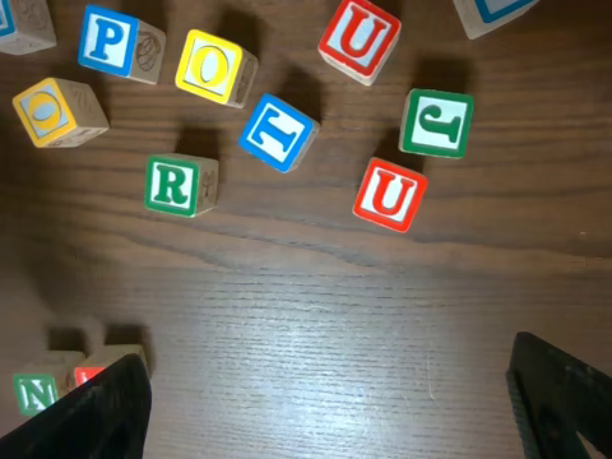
How far does point (170, 420) lie from the point of view of this shot, in centimetres?
around 29.4cm
Using depth, how far is point (477, 376) from point (445, 125), in centimetres?
around 15.6cm
I need to know which of point (115, 236) and point (445, 125) is farther from the camera.
point (115, 236)
distance camera point (160, 341)
Report lengths in centimetres.
around 28.1cm
